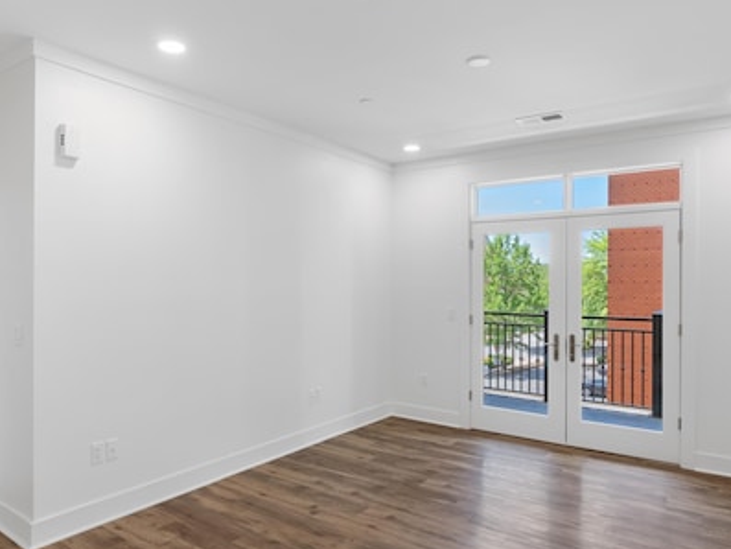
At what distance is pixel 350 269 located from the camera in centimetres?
559

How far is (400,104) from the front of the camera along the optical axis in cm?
424

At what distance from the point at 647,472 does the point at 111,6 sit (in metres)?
4.79

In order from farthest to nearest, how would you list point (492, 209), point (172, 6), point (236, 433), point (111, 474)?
point (492, 209)
point (236, 433)
point (111, 474)
point (172, 6)

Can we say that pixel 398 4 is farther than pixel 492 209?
No

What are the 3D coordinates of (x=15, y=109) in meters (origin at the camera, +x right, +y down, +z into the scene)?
(-2.00, -0.94, 3.09)

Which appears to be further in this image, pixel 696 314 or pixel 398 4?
pixel 696 314

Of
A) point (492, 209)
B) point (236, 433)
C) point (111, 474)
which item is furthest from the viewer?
point (492, 209)

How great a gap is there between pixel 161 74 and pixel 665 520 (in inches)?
165

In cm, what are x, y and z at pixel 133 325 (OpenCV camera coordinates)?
(-148, 32, 347)

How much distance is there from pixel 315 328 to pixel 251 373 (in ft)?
2.89

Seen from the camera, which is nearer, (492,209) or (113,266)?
(113,266)

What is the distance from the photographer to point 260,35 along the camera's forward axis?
303 centimetres

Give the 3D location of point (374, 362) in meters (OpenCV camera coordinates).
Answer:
(0.07, 0.92, 5.95)

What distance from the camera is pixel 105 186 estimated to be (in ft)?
10.9

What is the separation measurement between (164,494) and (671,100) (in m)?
4.42

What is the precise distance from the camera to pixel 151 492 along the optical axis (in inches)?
140

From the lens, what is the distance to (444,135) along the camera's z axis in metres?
5.16

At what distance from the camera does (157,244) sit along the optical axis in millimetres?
3641

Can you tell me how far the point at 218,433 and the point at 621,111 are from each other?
3.86 meters

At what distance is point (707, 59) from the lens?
355 cm

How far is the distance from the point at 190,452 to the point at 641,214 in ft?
13.3

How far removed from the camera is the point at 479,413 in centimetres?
571
